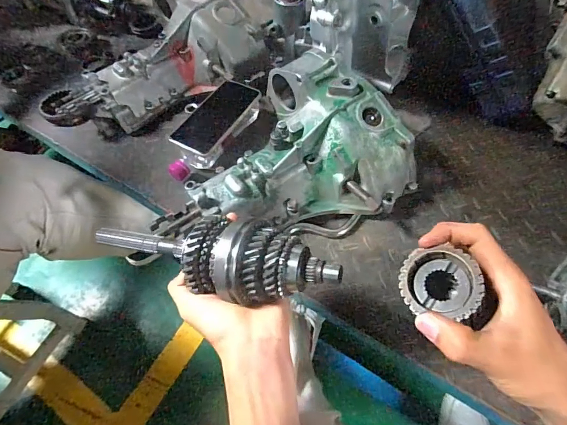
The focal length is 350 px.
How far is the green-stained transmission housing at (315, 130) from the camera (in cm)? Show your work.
Opposite edges: (190, 187), (416, 187)
Physical size ~ 35.0 cm
Size in the image = 416 - 190 = 226 px
Distance = focal length * physical size / size in the image = 350 * 35.0 / 226 = 54.2 cm
